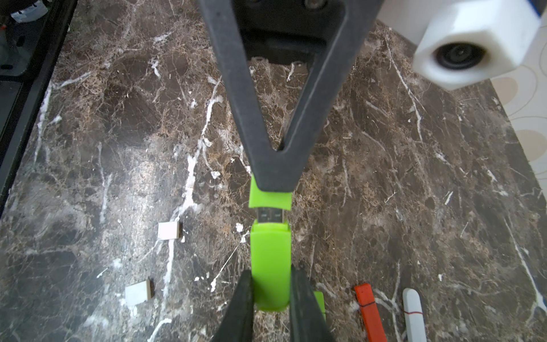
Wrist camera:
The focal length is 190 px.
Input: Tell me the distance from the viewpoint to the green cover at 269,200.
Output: About 81 millimetres
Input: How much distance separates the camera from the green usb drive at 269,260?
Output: About 89 millimetres
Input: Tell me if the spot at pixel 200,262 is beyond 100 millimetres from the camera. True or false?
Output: True
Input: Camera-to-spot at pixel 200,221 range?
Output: About 206 millimetres
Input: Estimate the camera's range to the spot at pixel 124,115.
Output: About 226 millimetres
